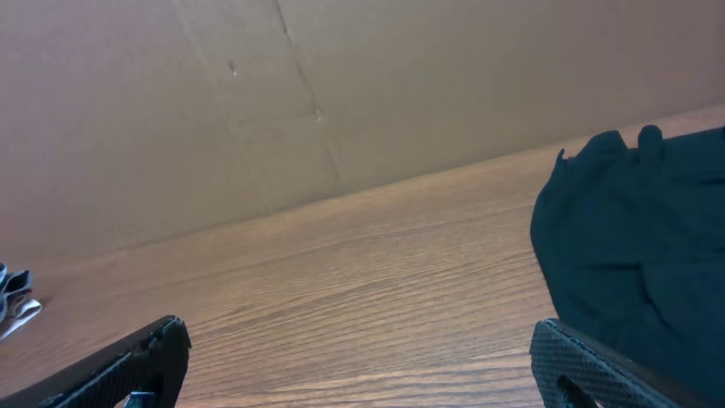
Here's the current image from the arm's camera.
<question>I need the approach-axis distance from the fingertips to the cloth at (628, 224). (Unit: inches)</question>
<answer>~9.8 in</answer>
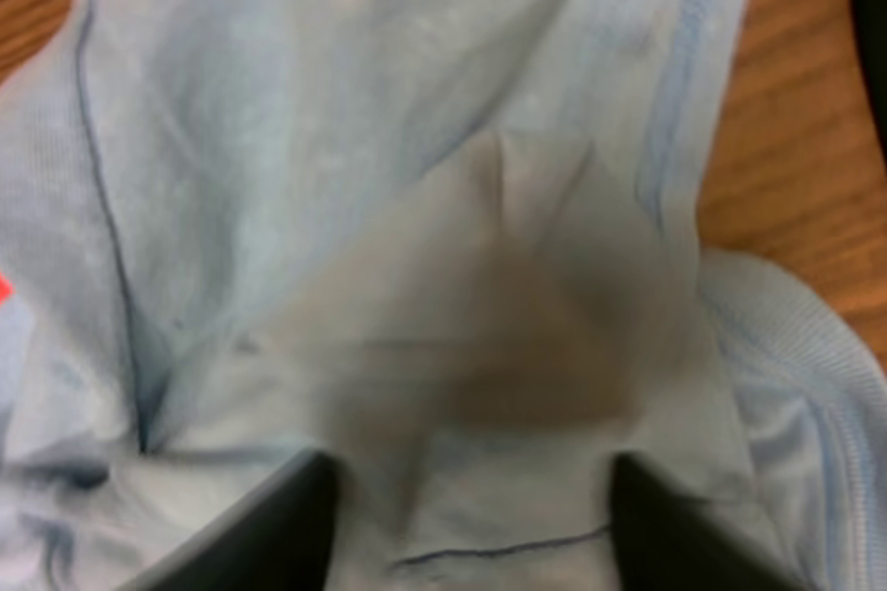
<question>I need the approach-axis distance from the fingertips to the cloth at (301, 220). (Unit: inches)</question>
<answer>~2.1 in</answer>
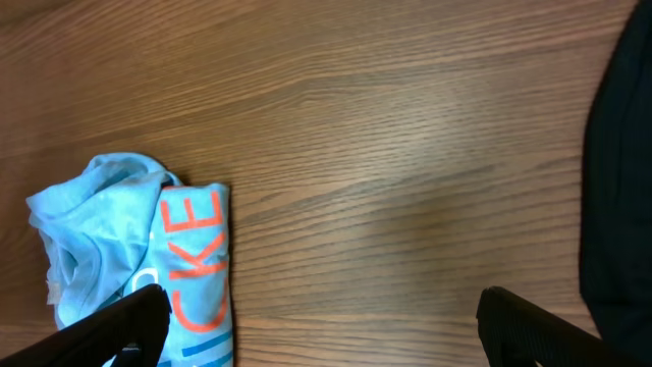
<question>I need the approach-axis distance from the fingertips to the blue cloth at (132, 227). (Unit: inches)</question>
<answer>~7.7 in</answer>
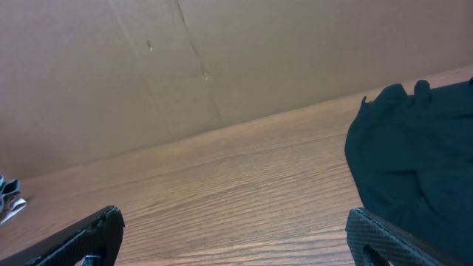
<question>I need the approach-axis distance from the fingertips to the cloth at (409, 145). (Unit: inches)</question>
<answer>~9.9 in</answer>
